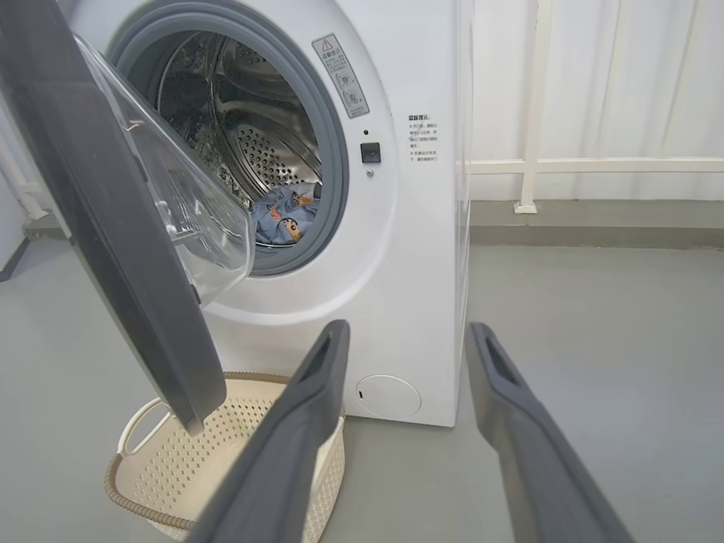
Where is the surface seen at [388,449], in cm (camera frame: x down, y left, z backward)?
(28.3, -4.1, -58.8)

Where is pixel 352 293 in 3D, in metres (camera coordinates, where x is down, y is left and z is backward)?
(0.029, 0.013, -0.494)

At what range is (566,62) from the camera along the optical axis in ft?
3.172

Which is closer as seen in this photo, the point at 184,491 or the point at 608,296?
the point at 184,491

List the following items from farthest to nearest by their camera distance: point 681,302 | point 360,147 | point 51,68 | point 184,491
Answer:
point 681,302 → point 184,491 → point 360,147 → point 51,68

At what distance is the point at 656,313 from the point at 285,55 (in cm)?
90.0

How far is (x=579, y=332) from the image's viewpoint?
2.498 ft

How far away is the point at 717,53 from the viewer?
2.843 feet

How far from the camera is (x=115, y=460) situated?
48.7 centimetres

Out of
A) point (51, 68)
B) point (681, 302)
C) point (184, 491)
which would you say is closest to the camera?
point (51, 68)

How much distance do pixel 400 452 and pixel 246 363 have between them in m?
0.284

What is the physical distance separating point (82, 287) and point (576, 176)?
1677 millimetres

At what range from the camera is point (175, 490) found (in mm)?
556

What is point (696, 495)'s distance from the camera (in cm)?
44.3

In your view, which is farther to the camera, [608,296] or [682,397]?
[608,296]

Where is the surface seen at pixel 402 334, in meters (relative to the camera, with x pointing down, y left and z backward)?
(0.085, -0.054, -0.501)

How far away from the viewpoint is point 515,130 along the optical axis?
1076mm

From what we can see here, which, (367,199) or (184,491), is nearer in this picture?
(367,199)

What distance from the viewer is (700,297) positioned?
2.631 feet

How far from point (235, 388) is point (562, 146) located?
3.596ft

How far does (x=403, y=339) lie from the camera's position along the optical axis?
505 millimetres

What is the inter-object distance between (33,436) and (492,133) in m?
1.309

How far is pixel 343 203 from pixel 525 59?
0.868 metres
